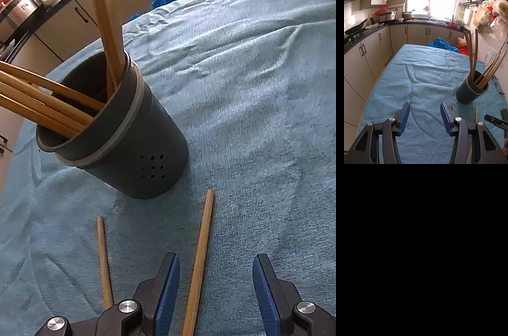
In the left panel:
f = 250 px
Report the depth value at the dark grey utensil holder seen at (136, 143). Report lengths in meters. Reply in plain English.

Roughly 0.153m.

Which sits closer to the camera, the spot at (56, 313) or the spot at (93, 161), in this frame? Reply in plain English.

the spot at (93, 161)

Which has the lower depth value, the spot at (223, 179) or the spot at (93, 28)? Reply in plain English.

The spot at (223, 179) is closer.

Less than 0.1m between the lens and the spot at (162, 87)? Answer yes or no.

No

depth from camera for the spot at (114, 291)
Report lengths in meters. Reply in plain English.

That's 0.185m.

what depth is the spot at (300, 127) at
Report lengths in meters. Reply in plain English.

0.170m.

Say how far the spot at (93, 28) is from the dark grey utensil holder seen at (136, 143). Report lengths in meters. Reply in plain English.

Somewhere around 1.435m.

